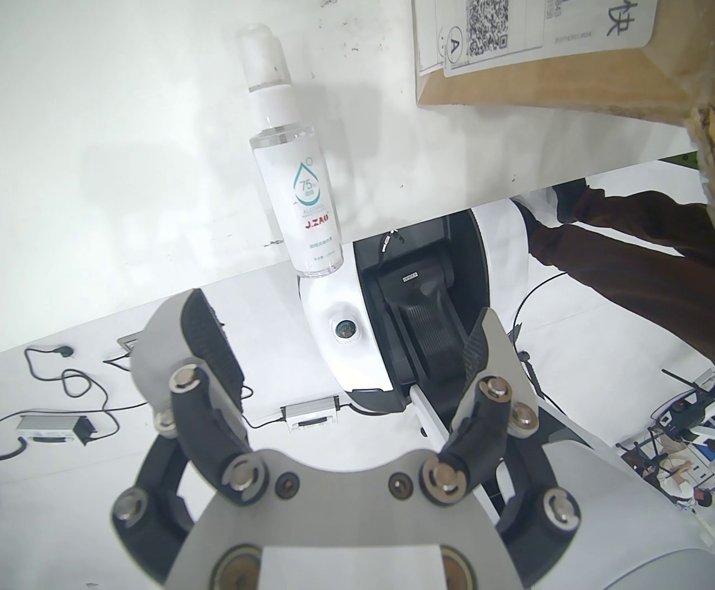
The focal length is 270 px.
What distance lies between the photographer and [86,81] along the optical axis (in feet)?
0.441

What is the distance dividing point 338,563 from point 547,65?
0.482 ft

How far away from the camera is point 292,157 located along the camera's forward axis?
14.8 cm

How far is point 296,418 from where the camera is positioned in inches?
49.51

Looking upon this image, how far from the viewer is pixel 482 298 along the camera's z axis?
667 mm

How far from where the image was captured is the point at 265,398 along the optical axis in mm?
1205

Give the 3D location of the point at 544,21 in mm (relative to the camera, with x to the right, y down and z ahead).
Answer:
(63, -89, 75)

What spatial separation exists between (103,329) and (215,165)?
1.043m

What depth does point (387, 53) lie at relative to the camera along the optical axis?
159 millimetres

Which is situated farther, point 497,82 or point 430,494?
point 497,82

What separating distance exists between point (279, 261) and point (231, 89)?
11.7 cm

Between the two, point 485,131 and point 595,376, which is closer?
point 485,131

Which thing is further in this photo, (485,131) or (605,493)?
(605,493)

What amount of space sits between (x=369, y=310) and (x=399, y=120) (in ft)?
1.550

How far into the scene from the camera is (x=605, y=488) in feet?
0.972

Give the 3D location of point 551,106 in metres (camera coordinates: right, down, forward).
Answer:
(0.072, -0.068, 0.089)

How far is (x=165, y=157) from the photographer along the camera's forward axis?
0.543 ft

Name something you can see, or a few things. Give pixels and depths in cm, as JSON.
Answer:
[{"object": "slim plastic spray bottle", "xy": [296, 190], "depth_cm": 15.7}]
